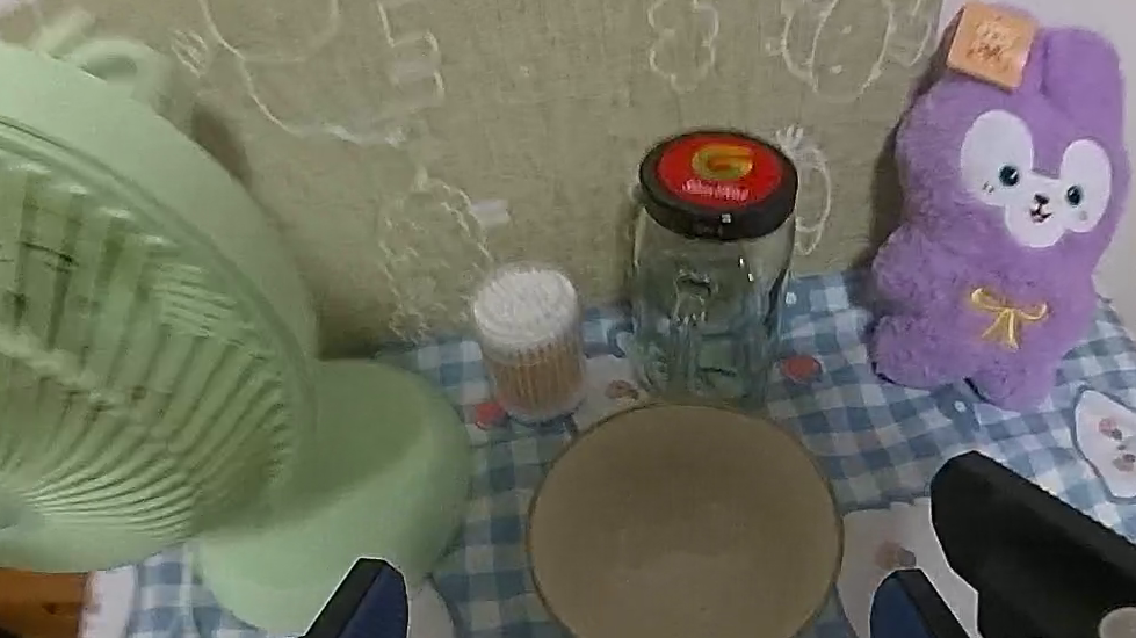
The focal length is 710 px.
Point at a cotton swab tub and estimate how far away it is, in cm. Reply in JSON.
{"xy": [523, 343], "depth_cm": 34.5}
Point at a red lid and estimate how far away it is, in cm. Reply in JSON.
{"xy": [718, 176], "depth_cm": 30.5}
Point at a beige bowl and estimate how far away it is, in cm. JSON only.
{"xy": [684, 541], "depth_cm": 31.6}
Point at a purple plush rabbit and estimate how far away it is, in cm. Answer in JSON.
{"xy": [1011, 219], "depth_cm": 32.0}
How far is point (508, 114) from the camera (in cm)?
33.4
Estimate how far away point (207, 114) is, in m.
0.290
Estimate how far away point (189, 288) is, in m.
0.132
